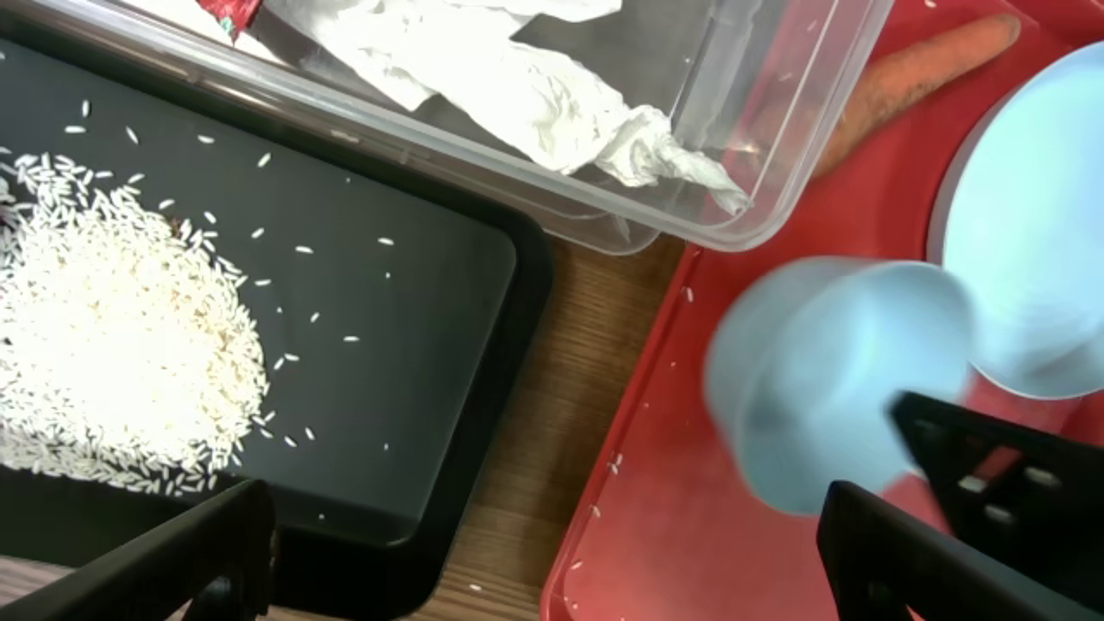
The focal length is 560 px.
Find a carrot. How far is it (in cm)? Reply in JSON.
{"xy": [903, 76], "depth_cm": 24.3}
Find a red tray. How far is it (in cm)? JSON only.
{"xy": [680, 551], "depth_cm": 30.5}
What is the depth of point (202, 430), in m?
0.244
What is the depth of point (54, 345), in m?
0.226
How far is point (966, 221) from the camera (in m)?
0.291
